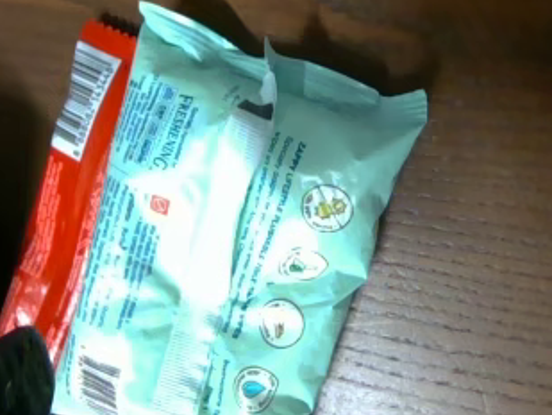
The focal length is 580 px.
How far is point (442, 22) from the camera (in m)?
0.153
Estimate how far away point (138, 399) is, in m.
0.155
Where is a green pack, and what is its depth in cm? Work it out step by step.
Location: (227, 274)
Edge pixels: (99, 221), (348, 302)
Size in the image = sqrt((348 - 99)^2 + (302 - 221)^2) = 262 px
Real size ≈ 7.0 cm
Distance from the camera = focal length * real size / size in the image = 580 * 7.0 / 262 = 15.5 cm
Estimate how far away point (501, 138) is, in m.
0.152
